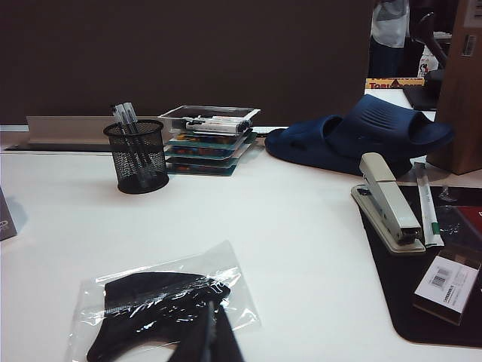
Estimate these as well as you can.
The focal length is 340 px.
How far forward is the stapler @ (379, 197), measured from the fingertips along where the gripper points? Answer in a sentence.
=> Projected onto the approach axis, the distance from the fingertips to the stapler @ (379, 197) comes to 11 inches.
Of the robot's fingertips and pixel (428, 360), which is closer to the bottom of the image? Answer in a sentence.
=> Pixel (428, 360) is closer to the bottom edge than the robot's fingertips.
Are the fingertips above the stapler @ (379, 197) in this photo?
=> No.
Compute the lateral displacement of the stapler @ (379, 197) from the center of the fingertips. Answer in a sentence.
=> With respect to the gripper tips, the lateral displacement of the stapler @ (379, 197) is 7 inches right.
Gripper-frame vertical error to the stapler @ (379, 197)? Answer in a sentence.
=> For the arm to point straight at the stapler @ (379, 197), its up/down shift in gripper coordinates is 6 inches down.
